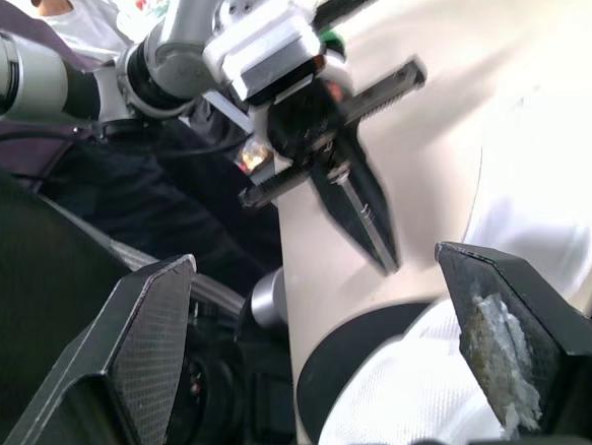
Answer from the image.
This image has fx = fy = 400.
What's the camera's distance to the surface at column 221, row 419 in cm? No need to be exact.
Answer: 33cm.
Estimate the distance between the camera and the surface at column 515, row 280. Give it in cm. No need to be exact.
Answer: 7cm.
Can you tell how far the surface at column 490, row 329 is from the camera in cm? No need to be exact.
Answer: 8cm.
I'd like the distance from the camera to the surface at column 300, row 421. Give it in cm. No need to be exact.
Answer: 26cm.
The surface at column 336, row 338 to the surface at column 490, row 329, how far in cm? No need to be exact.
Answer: 19cm.
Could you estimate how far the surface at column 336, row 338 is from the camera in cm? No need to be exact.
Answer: 26cm.
